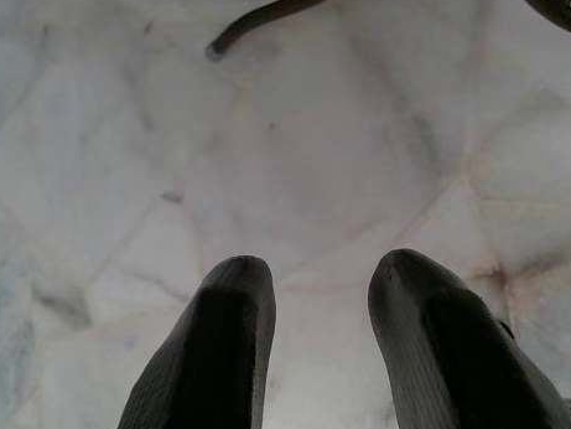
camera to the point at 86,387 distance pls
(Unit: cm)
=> 77.4
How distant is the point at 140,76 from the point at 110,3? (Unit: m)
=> 0.143
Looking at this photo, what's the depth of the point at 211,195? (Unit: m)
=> 0.770
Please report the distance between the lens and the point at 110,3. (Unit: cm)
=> 86.4
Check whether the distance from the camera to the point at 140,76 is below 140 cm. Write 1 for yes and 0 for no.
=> 1
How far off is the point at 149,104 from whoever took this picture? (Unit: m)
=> 0.829
